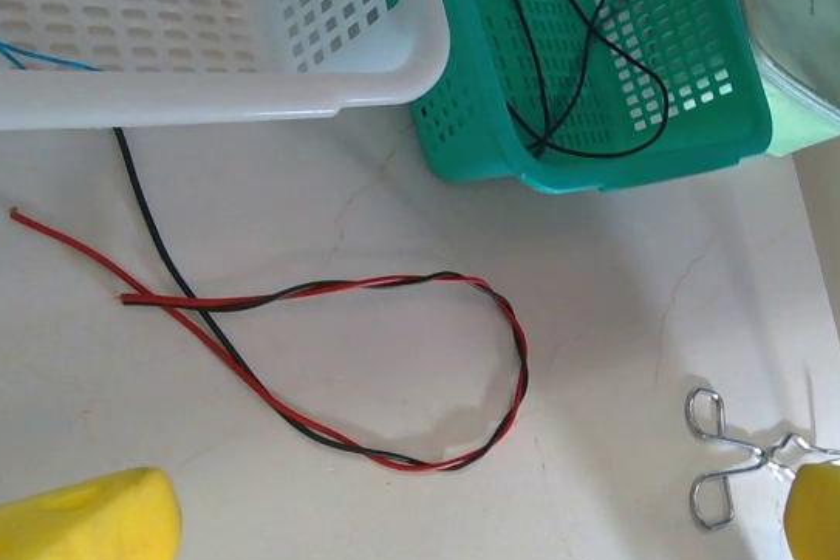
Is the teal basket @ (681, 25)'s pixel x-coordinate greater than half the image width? Yes.
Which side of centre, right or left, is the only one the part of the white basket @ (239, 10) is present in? Left.
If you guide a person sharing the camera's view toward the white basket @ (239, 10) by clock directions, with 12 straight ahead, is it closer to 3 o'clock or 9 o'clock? 9 o'clock.
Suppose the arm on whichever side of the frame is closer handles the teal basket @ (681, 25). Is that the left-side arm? No.
